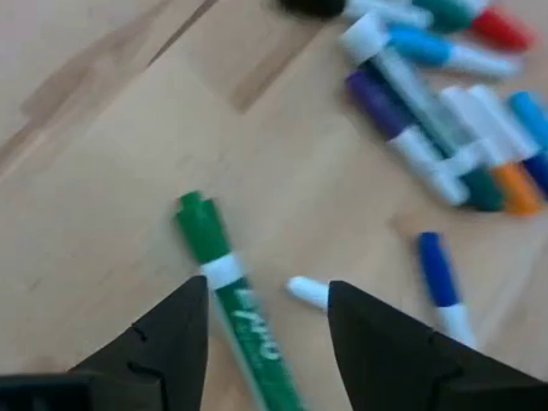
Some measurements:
### For a straight-on approach to the green marker at x=256, y=352, what lateral and vertical repositioning does the gripper need first? In millimeters, please. Just the number. Positive means right and down.
(-3, 45)

### Ignoring left-right and up-down, how far ahead of the fingers along the gripper's axis is the orange marker at x=523, y=198? In millimeters, please. Just the number.
112

### Does the hand's line of travel pass the purple marker at x=391, y=118 at a distance of 40 mm or less? True or false?
False

### How far into the scene is the green marker at x=256, y=352, counting from the camera? In millimeters, please. Just the number.
157

### Report the distance the purple marker at x=391, y=118 lies ahead of the fingertips along the gripper's heading. In millimeters, please. Just the number.
101

### You're trying to reach the blue cap at x=532, y=113. Move left or right?
right

### How much further along its pointing direction must the tool tip go to reach the level of the blue cap at x=532, y=113? In millimeters, please. Just the number.
132

### Operator check: the orange marker at x=523, y=198 left or right of TCP?
right

